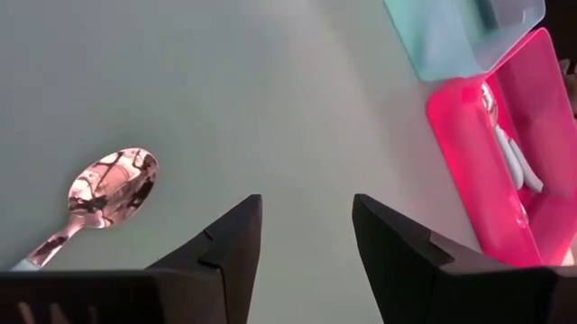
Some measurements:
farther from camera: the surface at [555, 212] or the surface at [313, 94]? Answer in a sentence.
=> Of the pair the surface at [555, 212] and the surface at [313, 94], the one farther out is the surface at [555, 212].
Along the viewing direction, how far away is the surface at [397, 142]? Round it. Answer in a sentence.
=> In camera coordinates, the surface at [397, 142] has a depth of 32 cm.
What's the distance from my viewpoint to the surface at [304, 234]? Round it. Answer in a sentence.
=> Seen from the camera, the surface at [304, 234] lies at a depth of 26 cm.
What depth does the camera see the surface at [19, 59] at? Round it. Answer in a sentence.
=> The surface at [19, 59] has a depth from the camera of 17 cm.
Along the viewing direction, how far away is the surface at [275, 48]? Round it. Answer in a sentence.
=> Measured from the camera, the surface at [275, 48] is 25 cm away.
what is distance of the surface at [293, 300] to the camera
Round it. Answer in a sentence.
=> The camera is separated from the surface at [293, 300] by 25 cm.
